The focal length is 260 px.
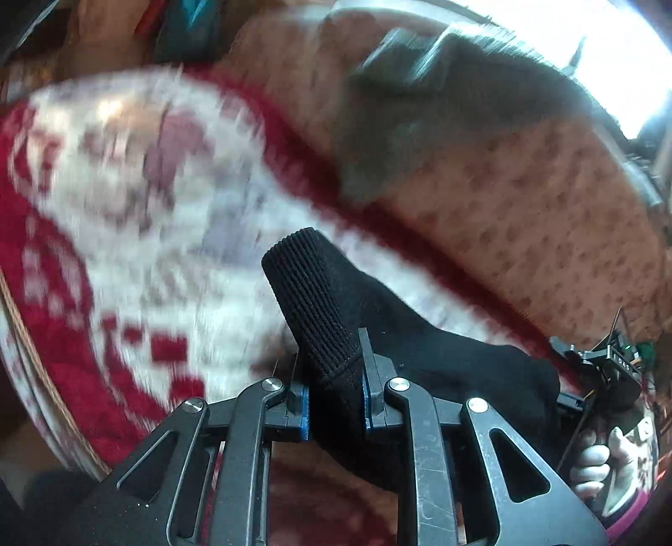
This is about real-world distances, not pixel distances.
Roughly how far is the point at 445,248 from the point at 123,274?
45.3cm

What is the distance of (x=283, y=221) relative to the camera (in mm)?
323

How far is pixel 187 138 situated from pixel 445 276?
433mm

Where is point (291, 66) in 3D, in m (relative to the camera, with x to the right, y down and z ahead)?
(-0.088, -0.449, 0.419)

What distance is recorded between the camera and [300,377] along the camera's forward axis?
9.2cm

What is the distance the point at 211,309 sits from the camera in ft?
0.586

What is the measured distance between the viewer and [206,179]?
277 mm

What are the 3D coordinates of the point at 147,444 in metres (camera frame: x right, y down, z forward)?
(-0.053, 0.049, 0.048)

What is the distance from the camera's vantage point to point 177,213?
9.45 inches

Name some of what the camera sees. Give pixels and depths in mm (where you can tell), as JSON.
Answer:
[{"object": "red-and-white floral blanket", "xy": [126, 235], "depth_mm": 190}, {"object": "black pants", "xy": [378, 319]}]

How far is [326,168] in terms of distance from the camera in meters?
0.417

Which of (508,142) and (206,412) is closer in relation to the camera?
(206,412)

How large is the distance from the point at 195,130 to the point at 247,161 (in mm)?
94

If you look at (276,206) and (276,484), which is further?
(276,206)

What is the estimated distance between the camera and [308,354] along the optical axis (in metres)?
0.103

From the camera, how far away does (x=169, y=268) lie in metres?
0.191

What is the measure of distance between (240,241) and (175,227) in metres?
0.074

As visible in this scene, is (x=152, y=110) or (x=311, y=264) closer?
(x=311, y=264)
